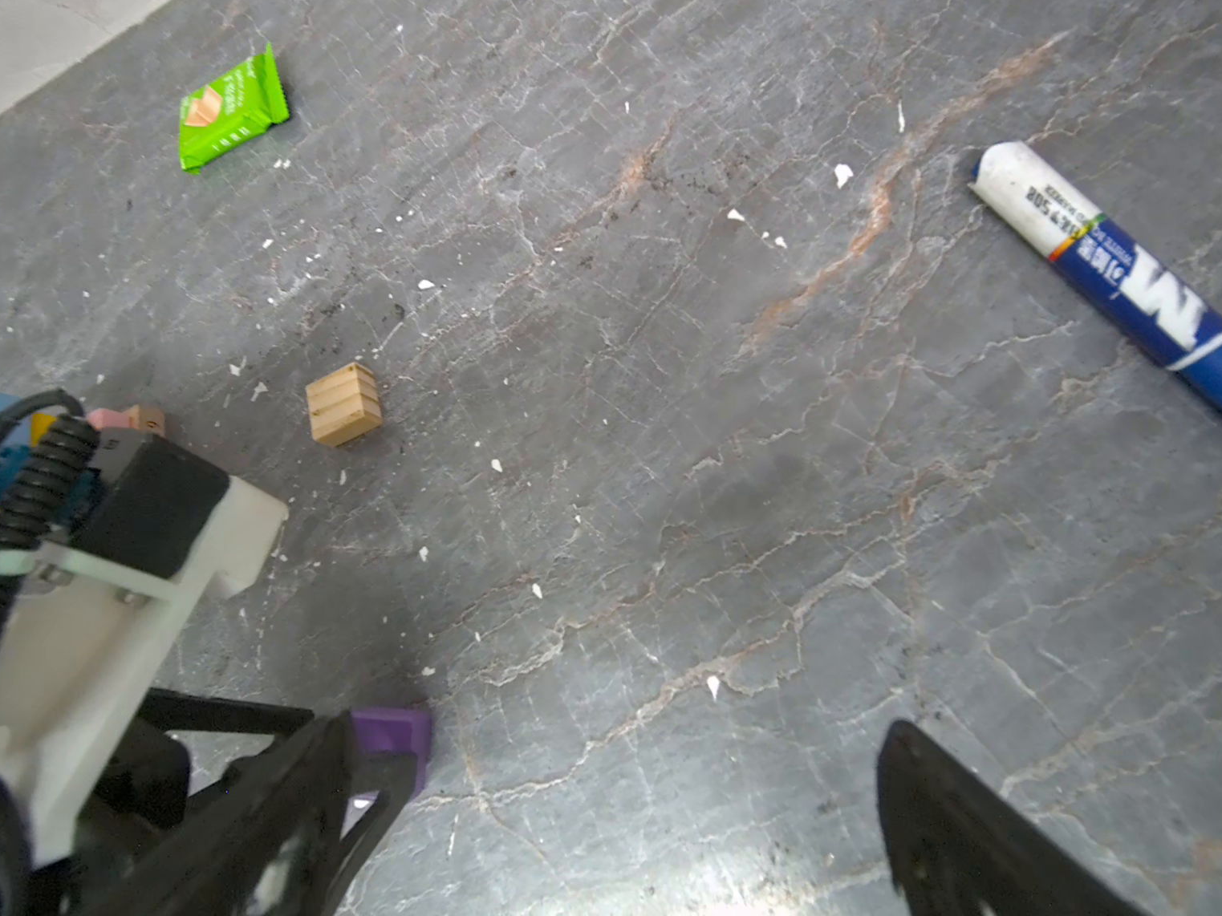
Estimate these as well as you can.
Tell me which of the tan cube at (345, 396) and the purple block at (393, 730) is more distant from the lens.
The tan cube is deeper.
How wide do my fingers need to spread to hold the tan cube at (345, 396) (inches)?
Somewhere near 1.3 inches.
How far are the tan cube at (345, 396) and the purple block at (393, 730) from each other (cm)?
About 14.4 centimeters apart.
